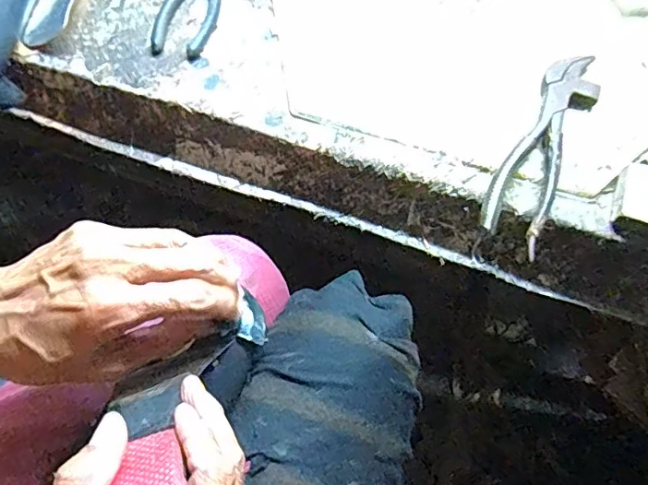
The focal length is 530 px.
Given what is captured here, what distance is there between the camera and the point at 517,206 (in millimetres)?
402

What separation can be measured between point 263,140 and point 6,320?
23.1 centimetres

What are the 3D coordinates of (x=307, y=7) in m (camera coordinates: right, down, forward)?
(-0.015, -0.213, 0.481)

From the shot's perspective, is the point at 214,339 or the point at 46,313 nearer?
the point at 46,313

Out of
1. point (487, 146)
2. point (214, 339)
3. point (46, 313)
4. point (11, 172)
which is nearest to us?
point (46, 313)

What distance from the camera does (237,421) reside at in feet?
1.170

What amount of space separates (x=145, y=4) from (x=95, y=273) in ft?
1.017

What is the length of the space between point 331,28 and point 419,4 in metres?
0.082

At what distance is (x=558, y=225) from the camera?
396 mm

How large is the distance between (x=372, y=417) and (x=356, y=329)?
2.35 inches

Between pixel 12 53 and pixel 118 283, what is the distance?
0.958ft

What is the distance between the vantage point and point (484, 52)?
17.73 inches

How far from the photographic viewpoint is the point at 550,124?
1.335ft

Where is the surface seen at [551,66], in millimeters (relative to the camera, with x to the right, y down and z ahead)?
(185, -143, 433)

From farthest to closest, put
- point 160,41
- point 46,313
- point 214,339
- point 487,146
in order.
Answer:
point 160,41 > point 487,146 > point 214,339 > point 46,313

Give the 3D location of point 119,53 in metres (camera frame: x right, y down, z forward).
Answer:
(-0.178, -0.164, 0.462)

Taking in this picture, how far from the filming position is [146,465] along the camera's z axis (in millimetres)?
263

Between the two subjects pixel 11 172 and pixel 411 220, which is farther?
pixel 11 172

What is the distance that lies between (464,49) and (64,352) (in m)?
0.381

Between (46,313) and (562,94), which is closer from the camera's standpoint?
(46,313)

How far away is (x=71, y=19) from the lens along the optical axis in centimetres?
47.4

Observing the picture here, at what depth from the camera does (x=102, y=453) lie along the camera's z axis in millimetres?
253

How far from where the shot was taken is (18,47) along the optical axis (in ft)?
1.503
